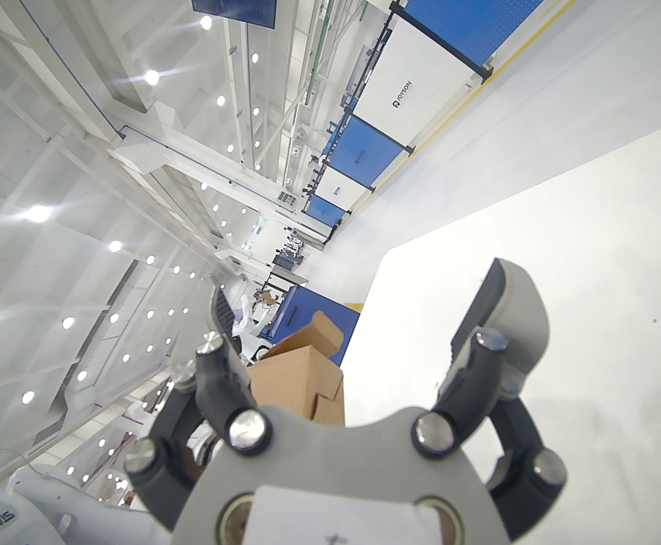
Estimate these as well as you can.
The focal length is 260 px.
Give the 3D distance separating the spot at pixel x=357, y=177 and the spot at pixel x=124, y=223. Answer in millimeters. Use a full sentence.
Measured in 3D, the distance from the spot at pixel x=357, y=177 to the spot at pixel x=124, y=223 is 4433 mm.
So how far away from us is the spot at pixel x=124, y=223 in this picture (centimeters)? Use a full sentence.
In camera coordinates, the spot at pixel x=124, y=223 has a depth of 460.1 cm.
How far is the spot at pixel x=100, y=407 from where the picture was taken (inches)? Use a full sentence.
The range from the camera to the spot at pixel x=100, y=407 is 208.1 in.
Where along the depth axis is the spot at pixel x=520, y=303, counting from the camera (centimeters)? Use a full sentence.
The camera sees the spot at pixel x=520, y=303 at a depth of 7.6 cm.
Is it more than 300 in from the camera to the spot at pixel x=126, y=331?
no
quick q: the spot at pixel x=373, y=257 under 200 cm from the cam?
no
